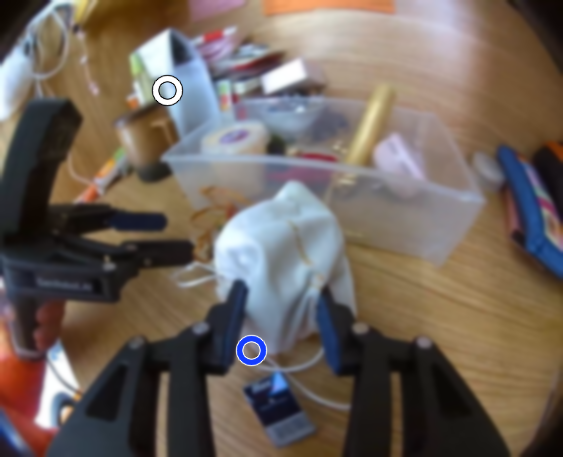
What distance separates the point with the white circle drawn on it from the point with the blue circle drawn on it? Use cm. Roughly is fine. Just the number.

42

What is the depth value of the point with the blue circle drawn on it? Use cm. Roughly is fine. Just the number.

13

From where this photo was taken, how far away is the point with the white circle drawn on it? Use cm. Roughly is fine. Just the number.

29

